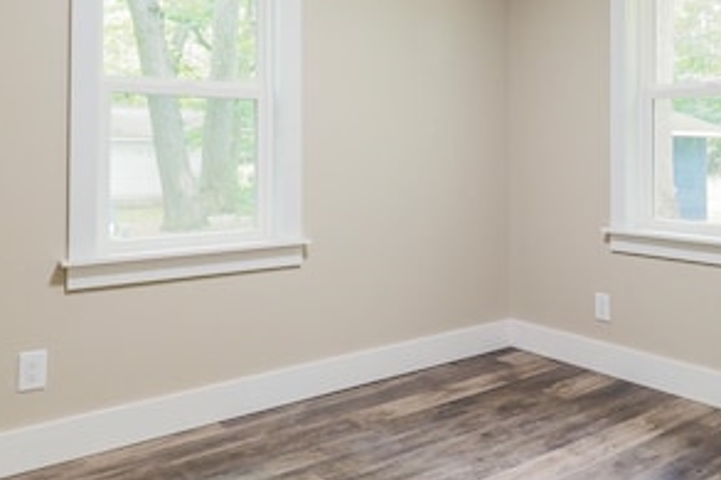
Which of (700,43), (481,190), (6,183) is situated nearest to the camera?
(6,183)

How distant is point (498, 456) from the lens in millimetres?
2589

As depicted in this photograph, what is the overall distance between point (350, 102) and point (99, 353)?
1495 mm

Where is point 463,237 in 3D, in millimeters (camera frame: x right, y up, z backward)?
(570, 22, -3779)

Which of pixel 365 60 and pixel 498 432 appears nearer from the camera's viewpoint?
pixel 498 432

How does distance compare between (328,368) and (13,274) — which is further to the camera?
(328,368)

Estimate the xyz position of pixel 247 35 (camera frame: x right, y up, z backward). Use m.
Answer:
(-0.48, 0.90, -3.12)

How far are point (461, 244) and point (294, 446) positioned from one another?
4.85 feet

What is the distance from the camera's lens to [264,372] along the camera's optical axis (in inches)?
125

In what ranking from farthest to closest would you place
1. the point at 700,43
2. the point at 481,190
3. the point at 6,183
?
1. the point at 481,190
2. the point at 700,43
3. the point at 6,183

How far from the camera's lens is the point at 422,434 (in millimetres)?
2821

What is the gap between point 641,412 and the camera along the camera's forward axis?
9.66 feet

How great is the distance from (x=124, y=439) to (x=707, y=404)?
93.5 inches

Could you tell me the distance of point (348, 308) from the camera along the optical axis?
11.2 feet

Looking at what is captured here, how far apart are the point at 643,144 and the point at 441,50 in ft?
3.68

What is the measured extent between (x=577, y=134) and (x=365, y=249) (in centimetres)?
123

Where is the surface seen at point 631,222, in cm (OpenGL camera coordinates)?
(131, 9, -330)

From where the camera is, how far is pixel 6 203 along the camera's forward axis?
257 centimetres

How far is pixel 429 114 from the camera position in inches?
141

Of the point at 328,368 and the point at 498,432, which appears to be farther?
the point at 328,368

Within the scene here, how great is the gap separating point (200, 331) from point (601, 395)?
1770mm

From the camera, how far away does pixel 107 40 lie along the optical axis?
2788 millimetres

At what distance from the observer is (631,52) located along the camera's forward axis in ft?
10.6
